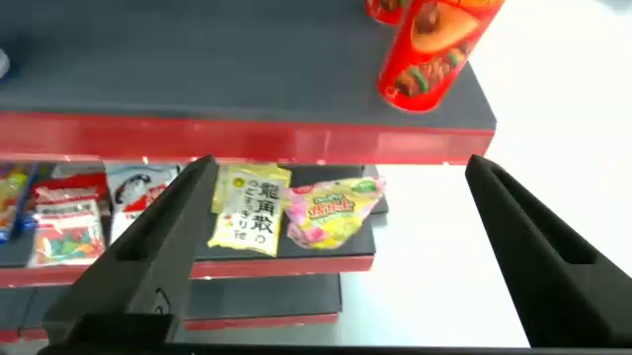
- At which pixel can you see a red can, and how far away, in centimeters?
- [425, 49], 26 cm
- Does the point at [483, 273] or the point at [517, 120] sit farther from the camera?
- The point at [517, 120] is farther.
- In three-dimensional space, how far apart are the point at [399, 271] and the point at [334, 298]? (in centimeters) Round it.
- It comes to 37 cm.
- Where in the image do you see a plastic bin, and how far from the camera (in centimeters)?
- No plastic bin in view, so I can't say.
